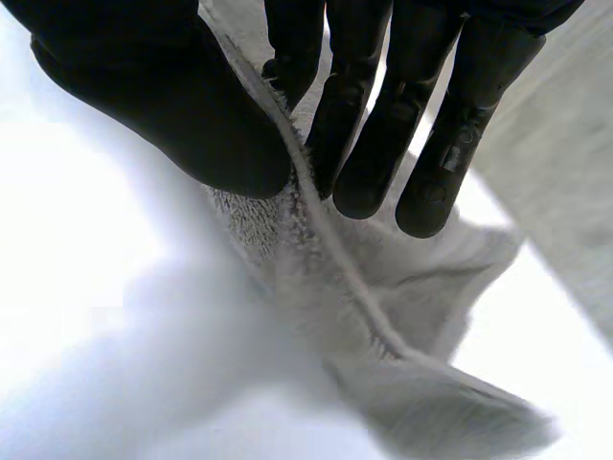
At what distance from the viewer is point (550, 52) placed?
49.1 centimetres

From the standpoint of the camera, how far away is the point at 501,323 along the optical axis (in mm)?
409

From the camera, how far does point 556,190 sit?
0.499 metres

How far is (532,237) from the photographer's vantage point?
526 millimetres

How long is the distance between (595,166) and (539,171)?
61mm

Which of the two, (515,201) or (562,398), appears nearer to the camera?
(562,398)

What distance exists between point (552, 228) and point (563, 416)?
243mm

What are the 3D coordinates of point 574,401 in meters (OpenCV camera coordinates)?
(0.285, 0.183, 0.393)

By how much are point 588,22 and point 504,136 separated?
0.516 ft

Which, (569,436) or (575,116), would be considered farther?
(575,116)

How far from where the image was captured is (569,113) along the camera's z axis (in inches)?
18.97

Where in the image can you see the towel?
(383, 287)

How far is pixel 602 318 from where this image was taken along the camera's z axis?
0.475 meters

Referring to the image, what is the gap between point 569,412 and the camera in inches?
14.86

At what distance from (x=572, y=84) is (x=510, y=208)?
17.3 centimetres

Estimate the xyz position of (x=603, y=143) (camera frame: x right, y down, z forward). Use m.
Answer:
(0.369, -0.103, 0.459)

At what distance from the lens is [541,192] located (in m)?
0.512
